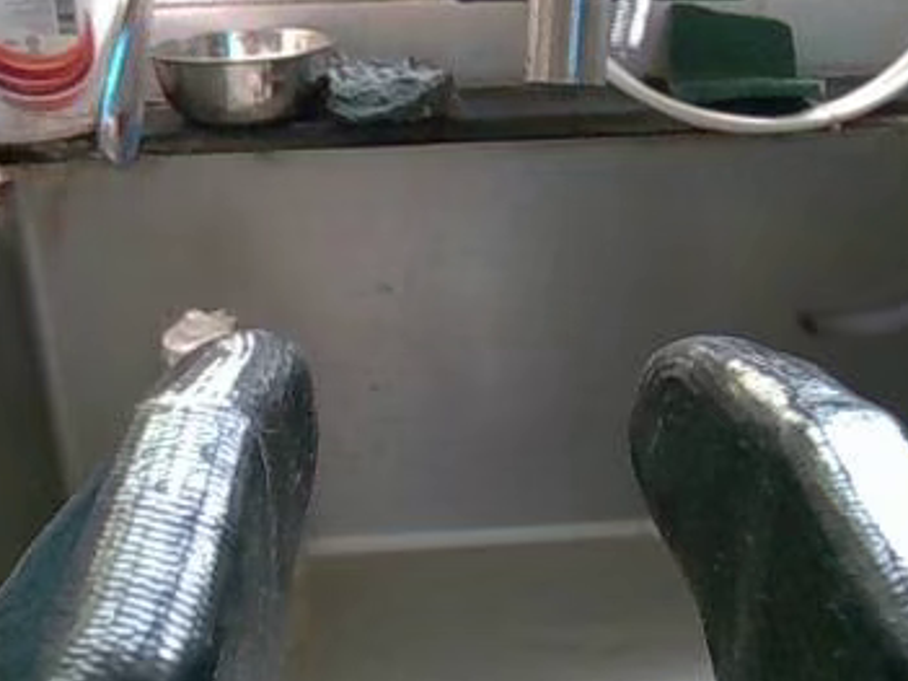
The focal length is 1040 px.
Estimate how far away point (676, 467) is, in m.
0.096
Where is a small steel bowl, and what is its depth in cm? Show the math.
Location: (223, 76)
Endpoints: (160, 83), (325, 73)
Apparent size = √((325 − 160)² + (83 − 73)²) = 165 px
Actual size ≈ 7.3 cm
Distance from the camera = focal length × actual size ÷ apparent size = 1040 × 7.3 ÷ 165 = 46.0 cm
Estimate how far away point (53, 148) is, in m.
0.459
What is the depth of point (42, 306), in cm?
47.7
